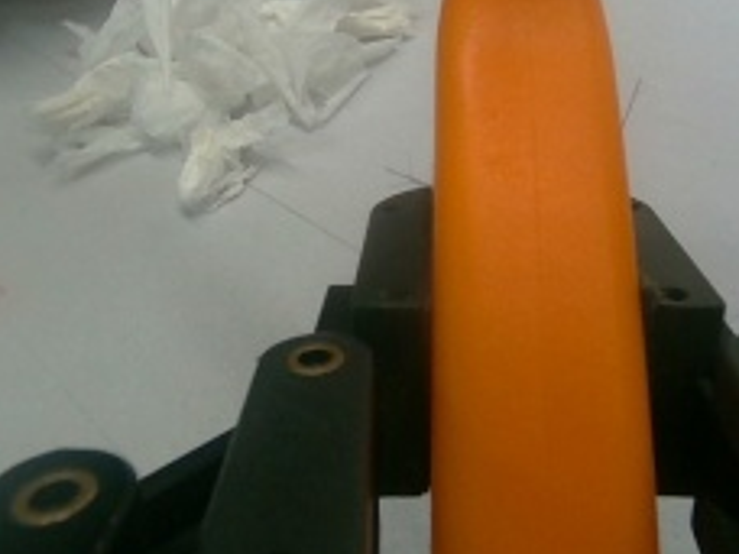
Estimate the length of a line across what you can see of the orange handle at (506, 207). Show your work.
True span: about 2.2 cm
Edge pixels: (435, 207), (630, 207)
Span in the image = 630 - 435 = 195 px
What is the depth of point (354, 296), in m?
0.080
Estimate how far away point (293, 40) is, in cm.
28.6
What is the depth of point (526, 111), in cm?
8.4
